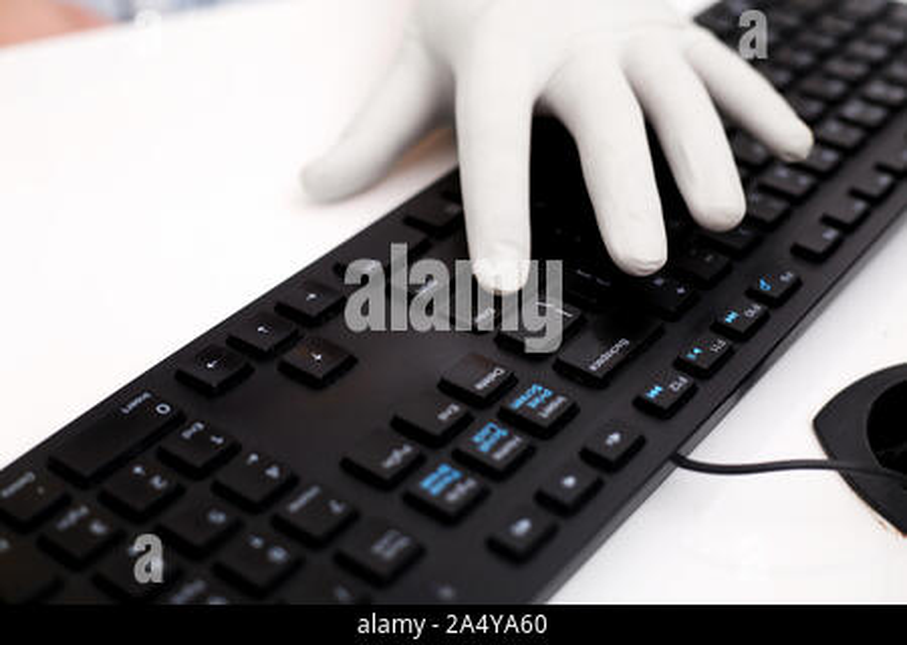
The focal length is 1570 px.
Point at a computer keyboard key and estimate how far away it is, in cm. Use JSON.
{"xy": [113, 438], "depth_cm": 41.4}
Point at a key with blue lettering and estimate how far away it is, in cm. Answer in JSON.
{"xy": [446, 492], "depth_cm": 39.8}
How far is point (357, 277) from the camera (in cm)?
47.7
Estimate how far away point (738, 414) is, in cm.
45.9
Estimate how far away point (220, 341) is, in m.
0.450
